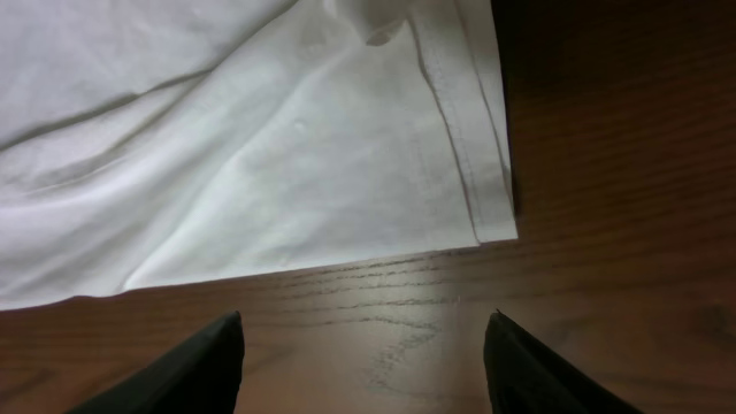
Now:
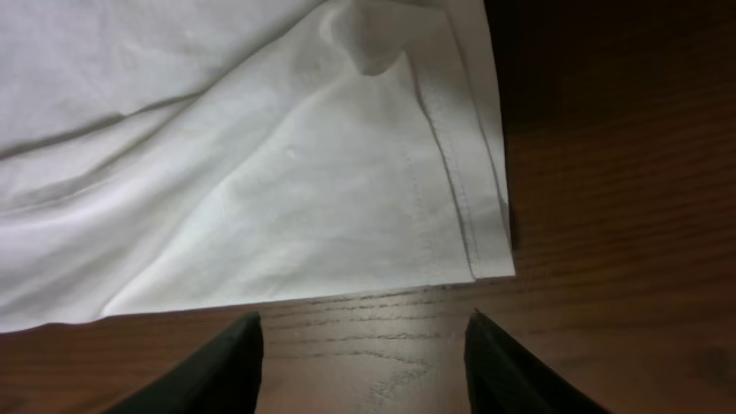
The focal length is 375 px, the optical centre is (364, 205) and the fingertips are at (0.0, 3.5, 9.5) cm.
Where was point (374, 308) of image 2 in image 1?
[382, 276]
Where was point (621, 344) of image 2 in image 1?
[622, 304]
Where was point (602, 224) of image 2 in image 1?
[601, 188]
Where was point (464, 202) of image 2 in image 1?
[467, 169]
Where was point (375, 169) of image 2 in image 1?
[380, 140]
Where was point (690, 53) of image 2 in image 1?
[690, 14]
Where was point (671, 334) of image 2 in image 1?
[670, 293]
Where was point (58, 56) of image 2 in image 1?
[72, 39]
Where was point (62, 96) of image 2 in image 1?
[77, 78]
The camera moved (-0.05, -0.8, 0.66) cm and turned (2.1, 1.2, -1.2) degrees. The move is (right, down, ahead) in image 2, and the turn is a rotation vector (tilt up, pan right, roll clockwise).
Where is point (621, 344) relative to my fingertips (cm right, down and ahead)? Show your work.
Match in image 1: (622, 304)
Lens distortion: small
Corrected for the turn = (622, 304) rotated by (-2.1, -1.2, 1.2) degrees = (611, 323)
Parallax in y = 323 - 344 = -21 px
Pixels from centre = 323 - 205 = 118 px
Depth = (focal length * move down - pixels from centre * move ahead) / parallax = (375 * (-0.8) - 118 * 0.66) / (-21) = (-300 - 77.88) / (-21) = -377.88 / (-21) = 18.0 cm
Right of the camera ≈ 12.5 cm
Down from the camera ≈ 6.8 cm
Offset = (right, down, depth) - fingertips = (12.5, 6.8, 18.0) - (0.0, 3.5, 9.5) = (12.5, 3.3, 8.5) cm
Would the fingertips close on that exact spot? no
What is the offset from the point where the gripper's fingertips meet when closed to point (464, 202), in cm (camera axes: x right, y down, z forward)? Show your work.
Match in image 1: (467, 169)
Lens distortion: small
Corrected for the turn = (467, 169) rotated by (-2.1, -1.2, 1.2) degrees = (459, 185)
Parallax in y = 185 - 202 = -17 px
Pixels from centre = 185 - 205 = -20 px
Depth = (focal length * move down - pixels from centre * move ahead) / parallax = (375 * (-0.8) - (-20) * 0.66) / (-17) = (-300 - (-13.2)) / (-17) = -286.8 / (-17) = 16.9 cm
Right of the camera = (x - centre x) * depth / focal length = (464 - 364) * 16.9 / 375 = 4.5 cm
Down from the camera = (y - centre y) * depth / focal length = (202 - 205) * 16.9 / 375 = -0.1 cm
Offset = (right, down, depth) - fingertips = (4.5, -0.1, 16.9) - (0.0, 3.5, 9.5) = (4.5, -3.6, 7.4) cm
Would the fingertips close on that exact spot? no
